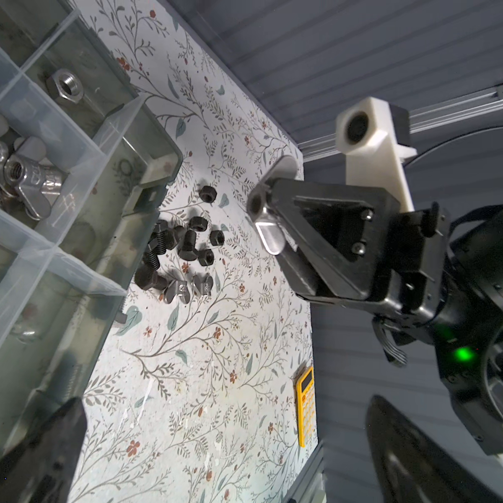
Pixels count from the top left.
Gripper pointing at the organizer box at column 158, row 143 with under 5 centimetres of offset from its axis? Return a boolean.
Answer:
False
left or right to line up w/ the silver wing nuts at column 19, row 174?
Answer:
Left.
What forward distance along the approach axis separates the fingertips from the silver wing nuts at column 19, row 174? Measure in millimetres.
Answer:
About 137 millimetres.
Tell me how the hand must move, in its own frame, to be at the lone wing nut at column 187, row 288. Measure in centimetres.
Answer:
Left 4 centimetres, down 10 centimetres, forward 23 centimetres.
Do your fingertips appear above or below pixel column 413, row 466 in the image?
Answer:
Above.
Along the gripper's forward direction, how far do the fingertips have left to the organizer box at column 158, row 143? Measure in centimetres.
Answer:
About 24 centimetres.
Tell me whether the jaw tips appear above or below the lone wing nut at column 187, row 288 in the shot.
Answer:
Below.
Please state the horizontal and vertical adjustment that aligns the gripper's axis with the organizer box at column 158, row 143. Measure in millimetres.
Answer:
Left 63 millimetres, up 51 millimetres.
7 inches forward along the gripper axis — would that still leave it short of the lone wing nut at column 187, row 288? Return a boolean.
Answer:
True
